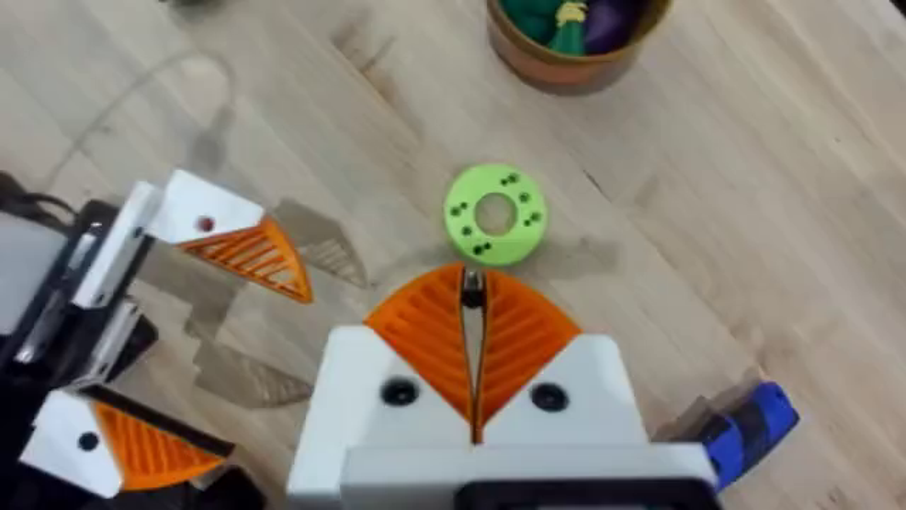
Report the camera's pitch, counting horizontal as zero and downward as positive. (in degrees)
86
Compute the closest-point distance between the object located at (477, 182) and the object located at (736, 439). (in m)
0.22
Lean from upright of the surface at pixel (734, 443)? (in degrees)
79
